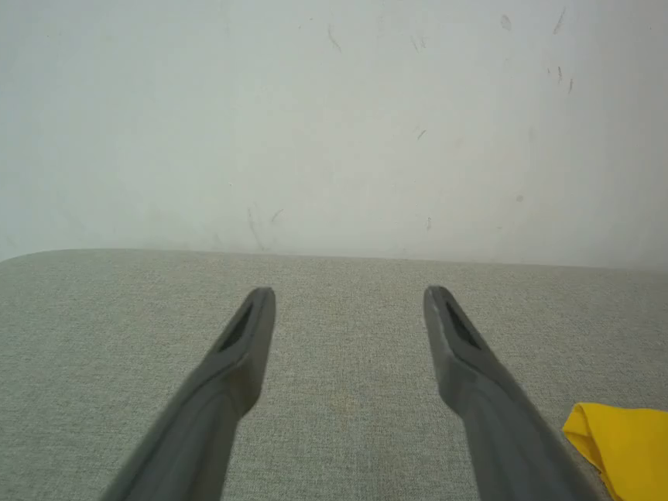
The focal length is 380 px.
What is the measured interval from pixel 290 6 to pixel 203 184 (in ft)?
0.87

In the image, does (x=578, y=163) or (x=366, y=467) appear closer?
(x=366, y=467)

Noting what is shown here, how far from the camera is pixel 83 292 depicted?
0.39 metres

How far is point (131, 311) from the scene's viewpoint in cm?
35.4

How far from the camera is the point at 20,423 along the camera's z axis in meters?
0.25

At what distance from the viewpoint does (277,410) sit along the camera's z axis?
24.8 centimetres

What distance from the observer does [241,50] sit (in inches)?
18.59

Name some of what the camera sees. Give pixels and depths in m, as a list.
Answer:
- pale wall (366, 113): 0.495 m

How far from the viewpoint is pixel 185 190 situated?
1.902 ft

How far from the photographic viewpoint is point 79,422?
24.7 cm

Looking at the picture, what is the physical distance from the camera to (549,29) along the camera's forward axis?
425 mm

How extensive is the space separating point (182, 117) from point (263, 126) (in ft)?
0.36

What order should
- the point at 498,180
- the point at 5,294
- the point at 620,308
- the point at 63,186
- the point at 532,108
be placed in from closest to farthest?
the point at 620,308 < the point at 5,294 < the point at 532,108 < the point at 498,180 < the point at 63,186

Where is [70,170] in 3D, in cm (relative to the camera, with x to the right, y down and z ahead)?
(-38.1, -11.6, 57.8)

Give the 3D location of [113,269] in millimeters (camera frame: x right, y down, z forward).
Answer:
(-238, 21, 434)

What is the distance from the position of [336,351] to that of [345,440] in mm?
76

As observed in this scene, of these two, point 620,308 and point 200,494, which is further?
point 620,308

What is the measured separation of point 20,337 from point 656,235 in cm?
78.3
